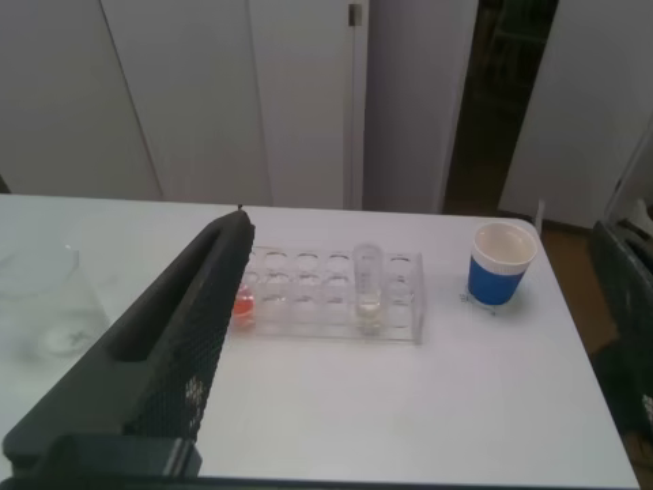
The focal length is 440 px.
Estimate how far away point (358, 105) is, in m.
1.06
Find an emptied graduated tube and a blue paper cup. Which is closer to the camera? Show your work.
Emptied graduated tube: pixel (366, 252), depth ≈ 45.4 cm
Blue paper cup: pixel (505, 244), depth ≈ 53.2 cm
Comparison: 45.4 < 53.2
Closer: emptied graduated tube
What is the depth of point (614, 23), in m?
1.28
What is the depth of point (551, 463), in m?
0.42
